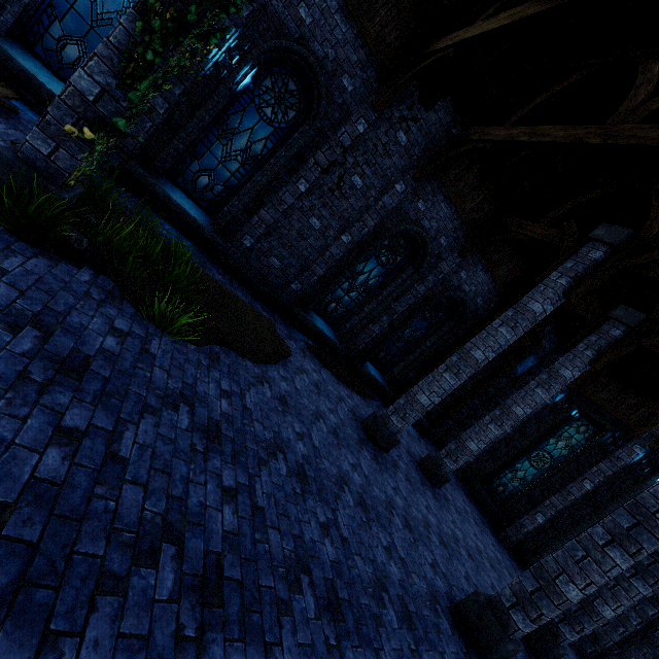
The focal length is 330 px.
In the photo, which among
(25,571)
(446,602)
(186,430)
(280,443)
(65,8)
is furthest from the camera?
(65,8)

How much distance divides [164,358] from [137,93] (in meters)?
2.93

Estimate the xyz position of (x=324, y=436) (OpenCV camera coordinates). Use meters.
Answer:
(-0.09, 1.97, 6.09)

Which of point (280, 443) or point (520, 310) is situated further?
point (520, 310)

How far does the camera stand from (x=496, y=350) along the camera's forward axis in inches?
302

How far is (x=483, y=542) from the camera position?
9.68m

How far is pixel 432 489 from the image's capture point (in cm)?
943

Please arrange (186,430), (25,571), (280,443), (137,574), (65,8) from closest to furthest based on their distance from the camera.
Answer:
(25,571), (137,574), (186,430), (280,443), (65,8)

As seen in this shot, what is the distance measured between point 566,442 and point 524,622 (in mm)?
10070

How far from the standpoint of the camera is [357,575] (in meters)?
3.92

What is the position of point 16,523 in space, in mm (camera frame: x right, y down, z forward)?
(-1751, 1087, 1846)

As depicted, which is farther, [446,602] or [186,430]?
[446,602]

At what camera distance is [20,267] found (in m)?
3.21

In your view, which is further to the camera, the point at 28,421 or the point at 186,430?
the point at 186,430

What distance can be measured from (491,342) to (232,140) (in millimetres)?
7582

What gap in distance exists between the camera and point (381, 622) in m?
3.65

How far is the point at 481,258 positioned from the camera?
428 inches

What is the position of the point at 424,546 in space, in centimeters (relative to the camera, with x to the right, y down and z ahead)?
(176, 401, 609)

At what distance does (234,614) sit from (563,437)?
47.0 ft

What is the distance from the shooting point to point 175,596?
221 centimetres

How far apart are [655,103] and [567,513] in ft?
39.1

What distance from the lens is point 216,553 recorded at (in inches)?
105

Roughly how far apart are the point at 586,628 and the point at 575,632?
22 centimetres
